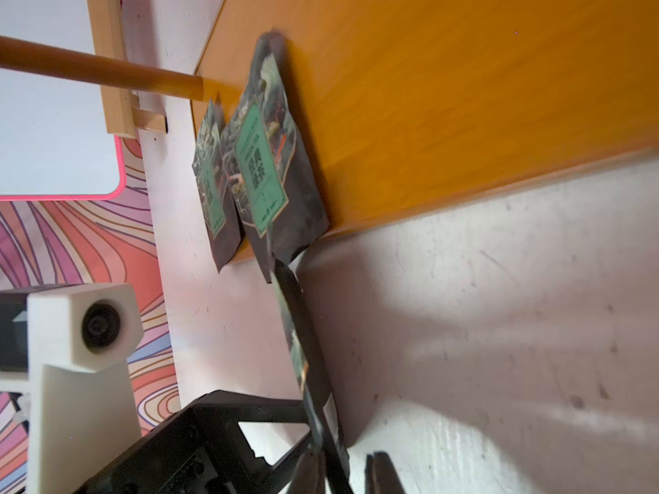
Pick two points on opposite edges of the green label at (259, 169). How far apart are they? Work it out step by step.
True size ~ 5.0 cm
Edges: (246, 116), (272, 219)
Size in pixels = sqrt((272 - 246)**2 + (219 - 116)**2) = 106 px
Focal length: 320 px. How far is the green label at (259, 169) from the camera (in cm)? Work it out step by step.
Distance from the camera = focal length * true size / size in pixels = 320 * 5.0 / 106 = 15.1 cm
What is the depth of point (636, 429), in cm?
6.7
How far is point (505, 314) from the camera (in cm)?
8.6
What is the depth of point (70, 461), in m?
0.13
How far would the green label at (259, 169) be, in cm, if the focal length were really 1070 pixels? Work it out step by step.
Distance from the camera = focal length * true size / size in pixels = 1070 * 5.0 / 106 = 50.5 cm
